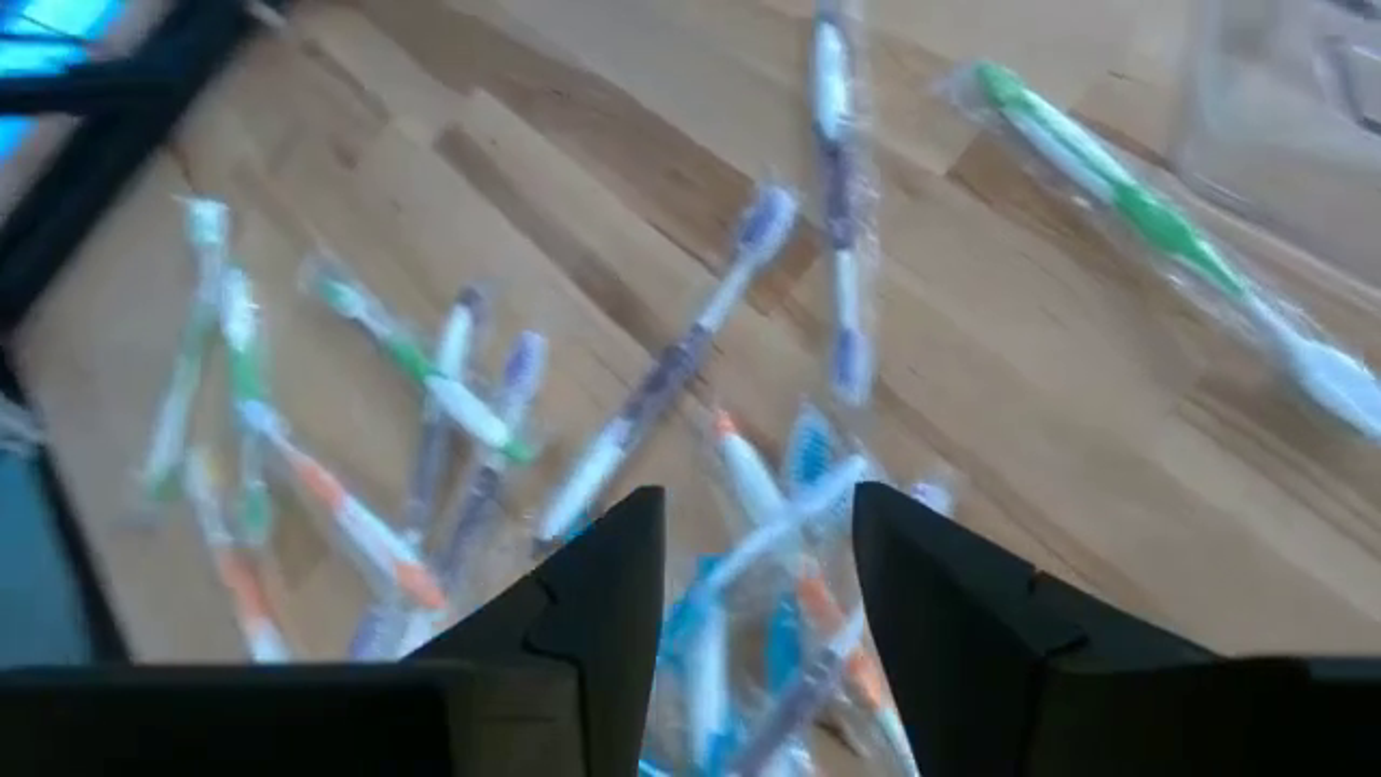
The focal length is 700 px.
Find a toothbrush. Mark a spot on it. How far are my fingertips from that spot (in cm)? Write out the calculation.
Where the fingertips would meet: at (772, 506), depth ≈ 10.9 cm
Toothbrush: at (769, 219), depth ≈ 30.0 cm
Forward = object depth - fingertip depth = 30.0 - 10.9 = 19.1 cm
Right of the fingertips ≈ 1.7 cm
Down from the fingertips ≈ -9.0 cm
Total distance = √(forward² + right² + down²) = √(19.1² + 1.7² + (-9.0)²) = 21.2 cm
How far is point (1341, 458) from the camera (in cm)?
20.7
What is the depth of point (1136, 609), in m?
0.217
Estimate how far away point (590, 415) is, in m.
0.307
